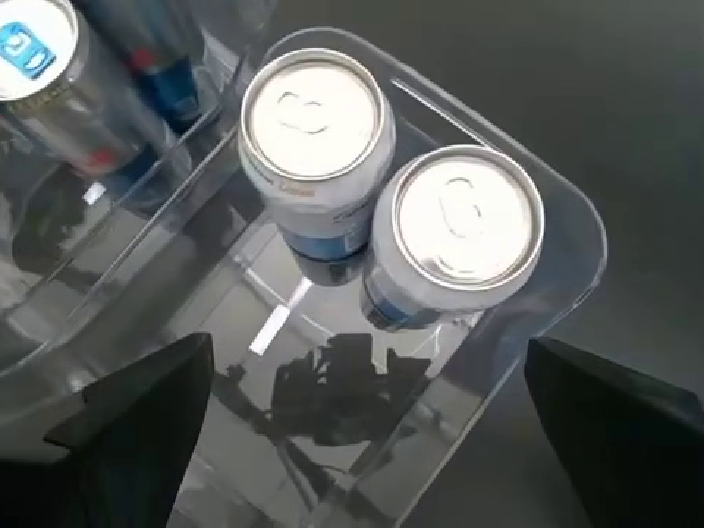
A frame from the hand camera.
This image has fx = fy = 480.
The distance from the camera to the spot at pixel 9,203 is 0.308 meters.
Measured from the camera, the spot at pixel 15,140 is 0.316 meters away.
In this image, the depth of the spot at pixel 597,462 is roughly 0.086 meters.
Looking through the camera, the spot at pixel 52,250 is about 0.303 meters away.
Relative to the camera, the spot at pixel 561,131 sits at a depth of 0.325 meters.
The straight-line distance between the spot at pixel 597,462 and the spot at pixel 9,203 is 0.362 meters.
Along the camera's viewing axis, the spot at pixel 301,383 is 0.291 meters out.
